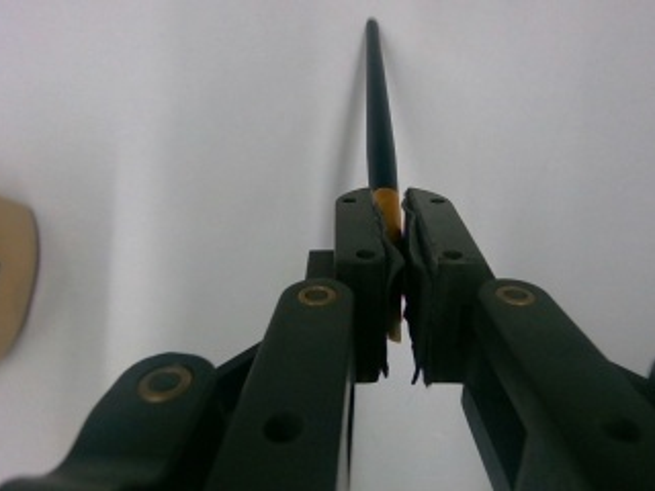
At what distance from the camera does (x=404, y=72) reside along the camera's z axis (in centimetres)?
18.3

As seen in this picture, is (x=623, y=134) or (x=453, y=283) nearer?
(x=453, y=283)

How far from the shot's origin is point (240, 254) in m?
0.19

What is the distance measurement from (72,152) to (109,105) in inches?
1.05

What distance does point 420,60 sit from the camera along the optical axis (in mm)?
182

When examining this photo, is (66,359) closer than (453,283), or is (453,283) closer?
(453,283)

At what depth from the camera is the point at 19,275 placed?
19.0 cm

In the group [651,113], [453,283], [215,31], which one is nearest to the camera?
[453,283]

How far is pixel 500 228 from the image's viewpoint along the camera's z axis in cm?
17.8

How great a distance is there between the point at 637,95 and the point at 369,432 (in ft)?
0.58

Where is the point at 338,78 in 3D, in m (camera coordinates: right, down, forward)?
(0.005, -0.070, 0.187)

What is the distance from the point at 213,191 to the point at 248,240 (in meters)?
0.03

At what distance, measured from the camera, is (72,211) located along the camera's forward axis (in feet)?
0.67

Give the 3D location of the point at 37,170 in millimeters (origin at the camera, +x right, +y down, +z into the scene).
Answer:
(-129, -33, 207)

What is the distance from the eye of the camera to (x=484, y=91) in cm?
17.8

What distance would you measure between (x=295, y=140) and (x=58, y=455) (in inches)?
6.93

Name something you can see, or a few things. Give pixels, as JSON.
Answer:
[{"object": "pen", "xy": [381, 113]}]

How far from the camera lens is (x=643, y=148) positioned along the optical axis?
16.9 cm
